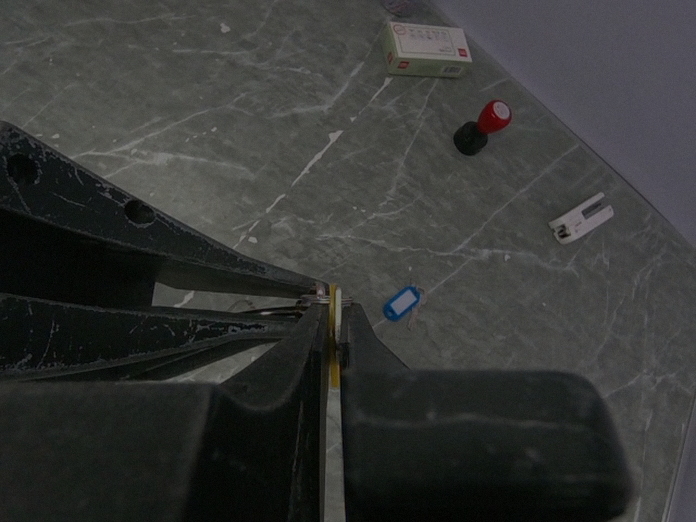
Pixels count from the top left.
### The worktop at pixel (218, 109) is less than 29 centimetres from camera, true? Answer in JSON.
{"result": false}

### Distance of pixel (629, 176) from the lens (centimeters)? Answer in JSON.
{"result_cm": 67.0}

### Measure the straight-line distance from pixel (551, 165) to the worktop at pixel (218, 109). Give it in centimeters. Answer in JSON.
{"result_cm": 46.1}

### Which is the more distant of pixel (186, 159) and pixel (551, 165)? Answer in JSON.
{"result": "pixel (551, 165)"}

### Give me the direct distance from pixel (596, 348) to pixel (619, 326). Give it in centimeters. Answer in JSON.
{"result_cm": 5.7}

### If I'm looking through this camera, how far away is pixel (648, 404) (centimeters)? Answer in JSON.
{"result_cm": 55.6}

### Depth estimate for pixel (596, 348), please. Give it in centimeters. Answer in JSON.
{"result_cm": 55.1}

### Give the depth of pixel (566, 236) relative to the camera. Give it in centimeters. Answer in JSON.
{"result_cm": 56.4}

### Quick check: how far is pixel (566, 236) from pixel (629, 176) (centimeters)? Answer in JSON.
{"result_cm": 21.2}

